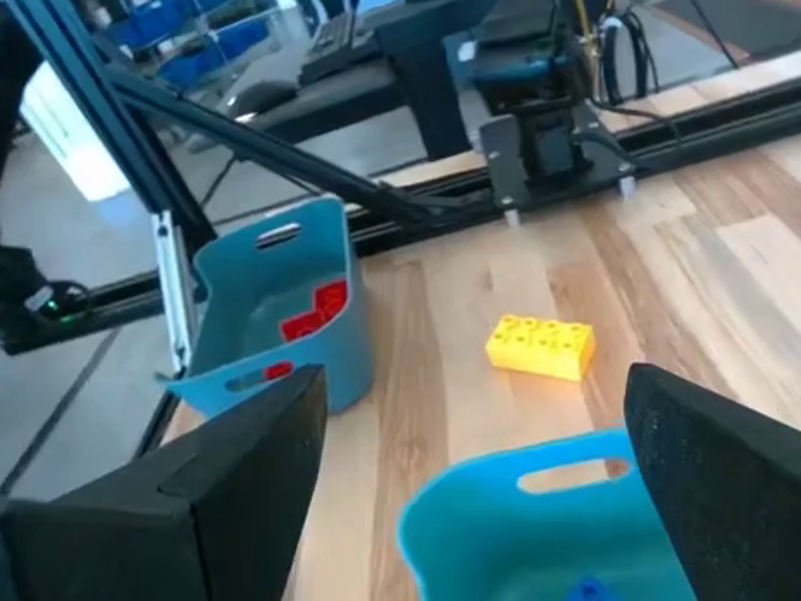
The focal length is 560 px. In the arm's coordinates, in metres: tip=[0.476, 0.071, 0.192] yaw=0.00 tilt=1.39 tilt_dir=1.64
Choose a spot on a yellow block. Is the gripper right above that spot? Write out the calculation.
Yellow block: pixel (534, 345)
Spot straight below the gripper: below the image
Gap right in the image ≈ 0.009 m
Gap up in the image ≈ 0.207 m
Image right, in the arm's axes = (cos(yaw), sin(yaw)) = (cos(0.00), sin(0.00)) = (1.000, 0.000)
Image up, in the arm's axes = (-sin(yaw), cos(yaw)) = (0.000, 1.000)
Move = gap right · image right + gap up · image up = 0.009 · (1.000, 0.000) + 0.207 · (0.000, 1.000) = (0.009, 0.207) m
New position = tip + move = (0.476, 0.071) + (0.009, 0.207) = (0.485, 0.278) m
Distance to move = √(0.009² + 0.207²) = 0.207 m
Lined up (within 0.02 m)? 0.207 ≥ 0.02, so no
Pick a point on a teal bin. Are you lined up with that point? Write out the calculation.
Teal bin: pixel (500, 543)
Spot straight below the gripper: below the image
Gap right in the image ≈ -0.028 m
Gap up in the image ≈ 0.071 m
Image right, in the arm's axes = (cos(yaw), sin(yaw)) = (cos(0.00), sin(0.00)) = (1.000, 0.000)
Image up, in the arm's axes = (-sin(yaw), cos(yaw)) = (0.000, 1.000)
Move = gap right · image right + gap up · image up = -0.028 · (1.000, 0.000) + 0.071 · (0.000, 1.000) = (-0.028, 0.071) m
New position = tip + move = (0.476, 0.071) + (-0.028, 0.071) = (0.448, 0.142) m
Distance to move = √((-0.028)² + 0.071²) = 0.076 m
Lined up (within 0.02 m)? 0.076 ≥ 0.02, so no
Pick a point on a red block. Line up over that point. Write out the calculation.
Red block: pixel (333, 293)
Spot straight below the gripper: below the image
Gap right in the image ≈ -0.144 m
Gap up in the image ≈ 0.322 m
Image right, in the arm's axes = (cos(yaw), sin(yaw)) = (cos(0.00), sin(0.00)) = (1.000, 0.000)
Image up, in the arm's axes = (-sin(yaw), cos(yaw)) = (0.000, 1.000)
Move = gap right · image right + gap up · image up = -0.144 · (1.000, 0.000) + 0.322 · (0.000, 1.000) = (-0.144, 0.322) m
New position = tip + move = (0.476, 0.071) + (-0.144, 0.322) = (0.332, 0.393) m
Distance to move = √((-0.144)² + 0.322²) = 0.353 m
Lined up before the move (within 0.02 m)? 0.353 ≥ 0.02, so no
